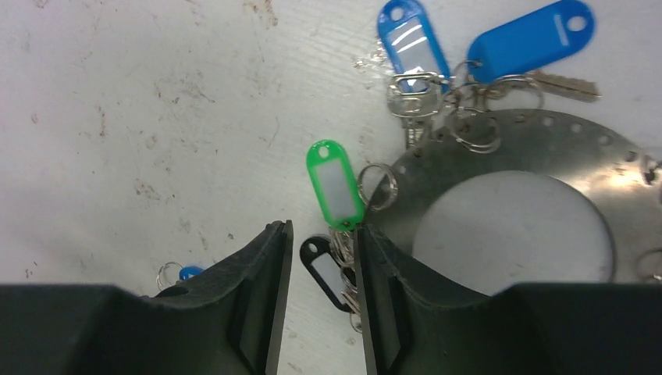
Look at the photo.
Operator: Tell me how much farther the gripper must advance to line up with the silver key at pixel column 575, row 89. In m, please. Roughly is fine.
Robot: around 0.04 metres
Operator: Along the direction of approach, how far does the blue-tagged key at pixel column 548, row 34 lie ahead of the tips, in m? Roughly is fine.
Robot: around 0.05 metres
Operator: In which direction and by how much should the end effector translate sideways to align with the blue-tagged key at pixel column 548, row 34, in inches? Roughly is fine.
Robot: right by 4 inches
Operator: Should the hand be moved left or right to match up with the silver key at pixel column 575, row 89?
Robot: right
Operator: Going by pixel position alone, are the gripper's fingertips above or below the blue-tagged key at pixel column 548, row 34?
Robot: below
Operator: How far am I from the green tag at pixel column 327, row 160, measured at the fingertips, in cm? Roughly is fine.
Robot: around 4 centimetres
